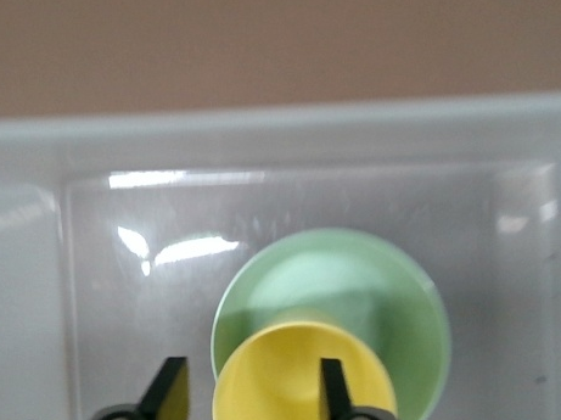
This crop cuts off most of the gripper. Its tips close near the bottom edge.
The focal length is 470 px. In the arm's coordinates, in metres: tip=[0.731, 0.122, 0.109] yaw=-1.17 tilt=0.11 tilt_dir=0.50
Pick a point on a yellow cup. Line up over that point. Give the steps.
Yellow cup: at (268, 388)
Going straight down, the gripper lands at: (265, 340)
Error right in the picture: about 0.001 m
Error up in the picture: about -0.026 m
Picture right, in the arm's axes = (cos(yaw), sin(yaw)) = (cos(-1.17), sin(-1.17)) = (0.390, -0.921)
Picture up, in the arm's axes = (-sin(yaw), cos(yaw)) = (0.921, 0.390)
Move = error right * picture right + error up * picture up = 0.001 * (0.390, -0.921) + (-0.026) * (0.921, 0.390) = (-0.024, -0.011) m
Target = tip + move = (0.731, 0.122) + (-0.024, -0.011) = (0.707, 0.111) m
Distance to move = sqrt((-0.024)^2 + (-0.011)^2) = 0.026 m
Already lined up (within 0.02 m)? 0.026 >= 0.02, so no
